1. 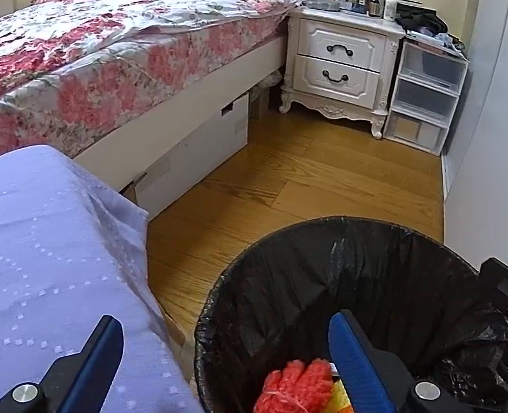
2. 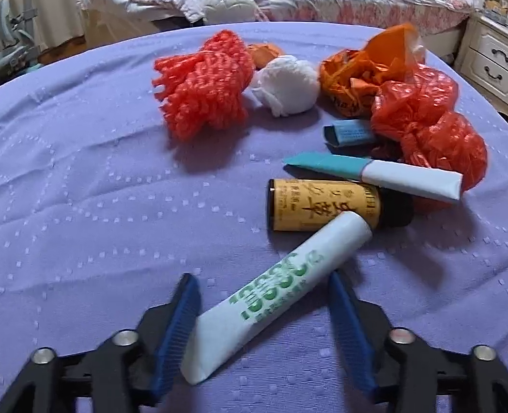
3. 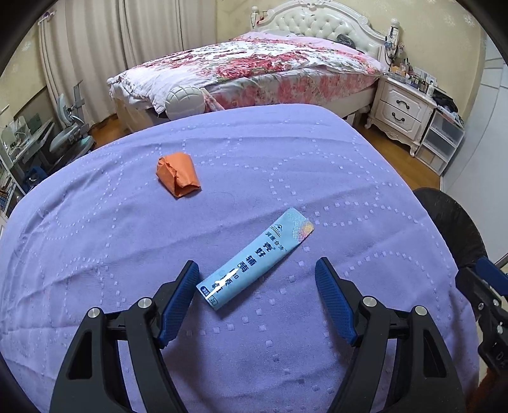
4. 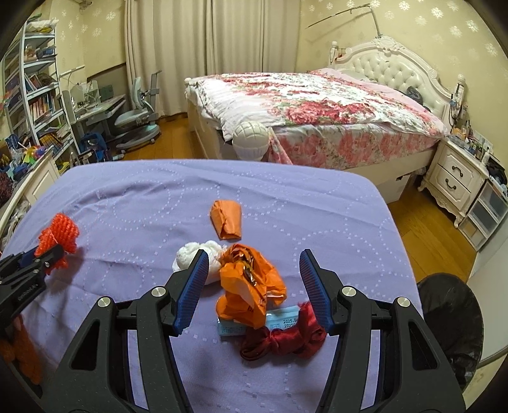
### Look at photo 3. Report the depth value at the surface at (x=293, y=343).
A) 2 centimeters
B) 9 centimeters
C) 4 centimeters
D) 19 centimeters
B) 9 centimeters

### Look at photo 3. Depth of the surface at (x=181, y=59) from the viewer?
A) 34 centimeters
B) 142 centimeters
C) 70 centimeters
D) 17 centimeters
C) 70 centimeters

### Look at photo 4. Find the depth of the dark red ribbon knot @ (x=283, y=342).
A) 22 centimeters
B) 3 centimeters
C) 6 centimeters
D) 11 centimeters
D) 11 centimeters

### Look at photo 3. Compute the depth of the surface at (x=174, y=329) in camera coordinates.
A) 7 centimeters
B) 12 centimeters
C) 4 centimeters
A) 7 centimeters

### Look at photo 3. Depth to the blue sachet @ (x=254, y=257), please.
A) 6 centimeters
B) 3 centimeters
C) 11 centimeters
C) 11 centimeters

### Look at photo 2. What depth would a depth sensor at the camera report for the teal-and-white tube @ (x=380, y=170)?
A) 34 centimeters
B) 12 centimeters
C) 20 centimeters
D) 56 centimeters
B) 12 centimeters

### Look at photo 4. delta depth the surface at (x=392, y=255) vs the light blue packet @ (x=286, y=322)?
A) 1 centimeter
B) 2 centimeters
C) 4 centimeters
C) 4 centimeters

